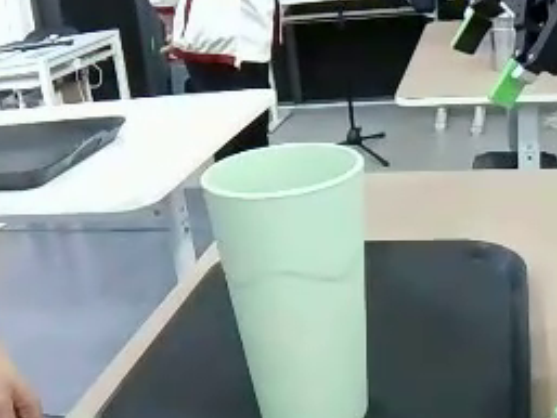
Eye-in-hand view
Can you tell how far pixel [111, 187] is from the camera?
100.3 centimetres.
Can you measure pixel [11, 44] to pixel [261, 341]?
481.2 centimetres.
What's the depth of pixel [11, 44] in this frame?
478.0 centimetres.
